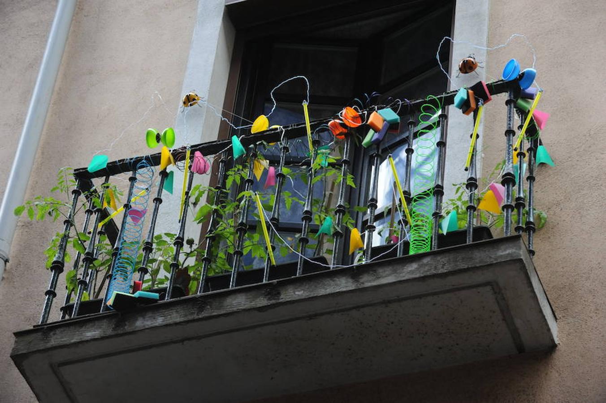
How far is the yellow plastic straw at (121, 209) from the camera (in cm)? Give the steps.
Edges: (98, 227), (147, 189)
Actual size ≈ 36.0 cm
Size in pixels = √((147 - 98)² + (227 - 189)²) = 62 px
Focal length ≈ 1110 px
Distance from the camera = focal length × actual size / size in pixels = 1110 × 36.0 / 62 = 644.5 cm
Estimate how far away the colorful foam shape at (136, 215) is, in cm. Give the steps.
Edges: (127, 213), (146, 213)
Actual size ≈ 10.3 cm
Size in pixels = 146 - 127 = 19 px
Distance from the camera = focal length × actual size / size in pixels = 1110 × 10.3 / 19 = 601.7 cm
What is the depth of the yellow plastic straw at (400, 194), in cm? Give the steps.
Edges: (389, 155), (410, 225)
Actual size ≈ 38.1 cm
Size in pixels = √((410 - 389)² + (225 - 155)²) = 73 px
Distance from the camera = focal length × actual size / size in pixels = 1110 × 38.1 / 73 = 579.3 cm
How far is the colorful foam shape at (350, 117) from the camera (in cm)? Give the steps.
Edges: (340, 117), (361, 117)
Actual size ≈ 11.5 cm
Size in pixels = 361 - 340 = 21 px
Distance from the camera = focal length × actual size / size in pixels = 1110 × 11.5 / 21 = 607.9 cm
